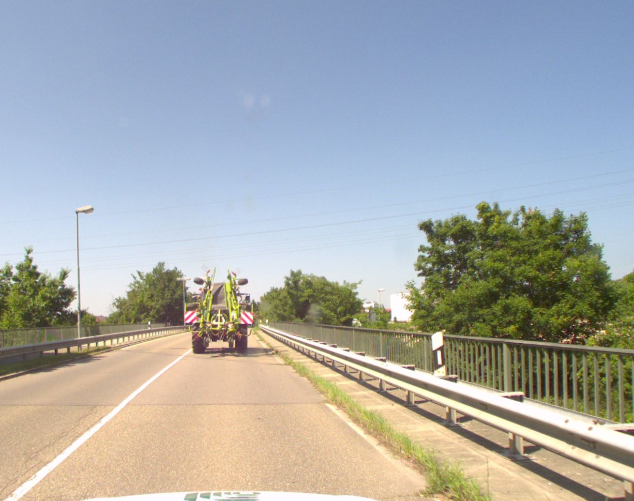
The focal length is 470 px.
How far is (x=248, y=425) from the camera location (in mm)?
6304

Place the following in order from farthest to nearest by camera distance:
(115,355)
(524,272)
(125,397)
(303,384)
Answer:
(524,272) > (115,355) > (303,384) > (125,397)

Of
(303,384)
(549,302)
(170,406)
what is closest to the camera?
(170,406)

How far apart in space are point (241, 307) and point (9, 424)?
1156 cm

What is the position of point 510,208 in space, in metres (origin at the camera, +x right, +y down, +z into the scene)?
(12.35, -2.45, 35.58)

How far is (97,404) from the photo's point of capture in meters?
7.49

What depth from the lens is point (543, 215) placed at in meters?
31.8

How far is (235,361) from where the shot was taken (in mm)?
15217

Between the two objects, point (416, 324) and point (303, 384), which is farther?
point (416, 324)

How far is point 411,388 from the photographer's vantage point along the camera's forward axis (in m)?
6.57

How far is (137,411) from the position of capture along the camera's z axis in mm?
7044

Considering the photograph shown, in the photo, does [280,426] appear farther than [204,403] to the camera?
No

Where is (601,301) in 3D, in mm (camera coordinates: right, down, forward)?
(15141, 3025, 29746)

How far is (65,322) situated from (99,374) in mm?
22689

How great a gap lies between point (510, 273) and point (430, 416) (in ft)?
88.4

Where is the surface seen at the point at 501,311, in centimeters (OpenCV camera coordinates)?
(994, 353, 2905)

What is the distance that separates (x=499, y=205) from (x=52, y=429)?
33.9m

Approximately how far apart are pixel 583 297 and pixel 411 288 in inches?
433

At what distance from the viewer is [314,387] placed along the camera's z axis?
9716mm

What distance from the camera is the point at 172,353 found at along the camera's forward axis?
1861 centimetres

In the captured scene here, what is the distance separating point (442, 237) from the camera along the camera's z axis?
120ft

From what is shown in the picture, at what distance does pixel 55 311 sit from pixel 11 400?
26.4 metres

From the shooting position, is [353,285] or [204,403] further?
[353,285]
